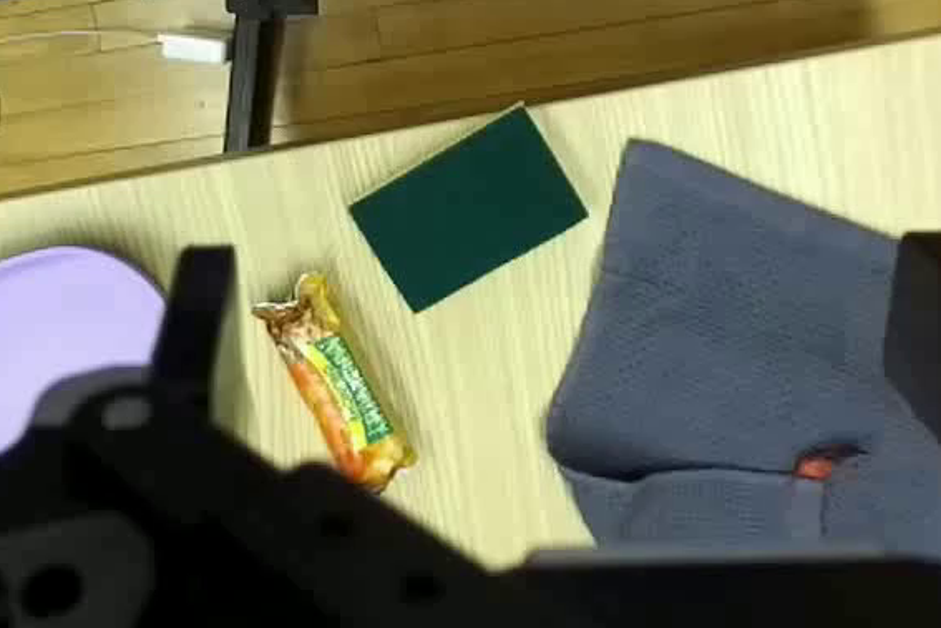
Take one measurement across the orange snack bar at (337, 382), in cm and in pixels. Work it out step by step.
Actual size ≈ 12.1 cm
Opposite edges: (289, 290), (389, 483)
Size in pixels = √((389 − 289)² + (483 − 290)²) = 217 px
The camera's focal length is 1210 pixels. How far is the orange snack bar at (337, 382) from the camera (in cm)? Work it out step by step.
Distance from the camera = focal length × actual size ÷ size in pixels = 1210 × 12.1 ÷ 217 = 67.5 cm
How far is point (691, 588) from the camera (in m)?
0.091
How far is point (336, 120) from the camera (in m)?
1.394
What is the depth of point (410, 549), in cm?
8.7
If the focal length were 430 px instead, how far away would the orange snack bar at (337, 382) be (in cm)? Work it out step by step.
Distance from the camera = focal length × actual size ÷ size in pixels = 430 × 12.1 ÷ 217 = 24.0 cm
